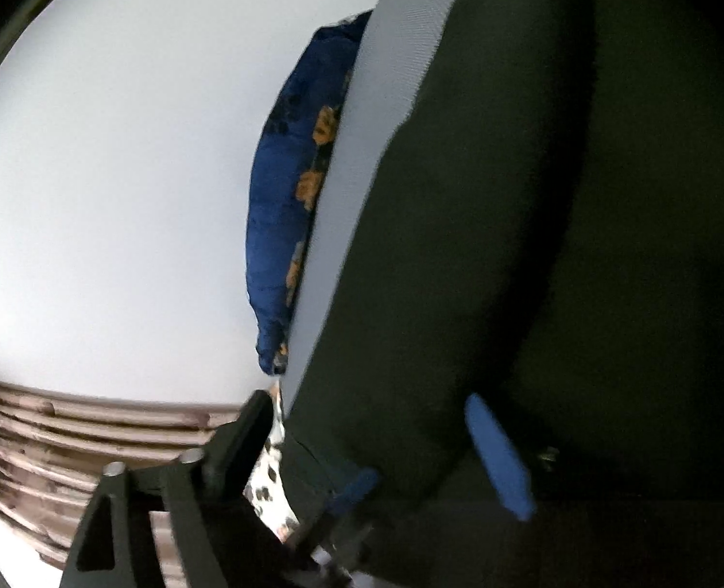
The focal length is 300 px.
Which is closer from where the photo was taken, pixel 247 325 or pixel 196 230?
pixel 196 230

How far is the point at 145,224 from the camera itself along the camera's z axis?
55.7 centimetres

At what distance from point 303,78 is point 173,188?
38.0 cm

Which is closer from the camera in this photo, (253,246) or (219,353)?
(253,246)

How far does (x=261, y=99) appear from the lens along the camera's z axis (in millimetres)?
454

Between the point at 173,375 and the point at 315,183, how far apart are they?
97.0 cm

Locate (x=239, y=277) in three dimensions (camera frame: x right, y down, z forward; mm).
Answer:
(-338, -48, 781)

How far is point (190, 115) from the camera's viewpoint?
0.430 meters

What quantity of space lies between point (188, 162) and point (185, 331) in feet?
1.843

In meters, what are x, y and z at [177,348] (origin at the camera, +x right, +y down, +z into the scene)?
(-0.638, 0.175, 0.885)

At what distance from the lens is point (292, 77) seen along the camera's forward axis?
0.347m

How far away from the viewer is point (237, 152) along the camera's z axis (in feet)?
1.729

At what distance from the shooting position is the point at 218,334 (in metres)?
0.913

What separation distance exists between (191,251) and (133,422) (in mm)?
879

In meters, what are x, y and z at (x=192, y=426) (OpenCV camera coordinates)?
(-0.737, 0.555, 1.053)

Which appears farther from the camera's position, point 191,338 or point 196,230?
point 191,338

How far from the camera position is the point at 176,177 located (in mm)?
516

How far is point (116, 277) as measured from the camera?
612 millimetres

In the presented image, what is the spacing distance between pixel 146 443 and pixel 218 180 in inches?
44.13

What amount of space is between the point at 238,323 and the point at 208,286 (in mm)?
192

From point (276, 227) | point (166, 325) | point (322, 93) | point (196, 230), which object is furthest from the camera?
point (166, 325)

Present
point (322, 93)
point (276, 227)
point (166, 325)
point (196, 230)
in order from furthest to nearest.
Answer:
point (166, 325) → point (196, 230) → point (276, 227) → point (322, 93)

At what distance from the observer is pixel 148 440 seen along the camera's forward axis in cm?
91.5
